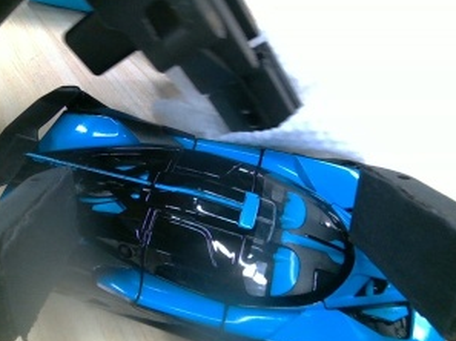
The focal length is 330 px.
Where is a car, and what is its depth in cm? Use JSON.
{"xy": [215, 251], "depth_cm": 9.1}
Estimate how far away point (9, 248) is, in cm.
5.8
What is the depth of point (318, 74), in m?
0.174
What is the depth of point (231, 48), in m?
0.097
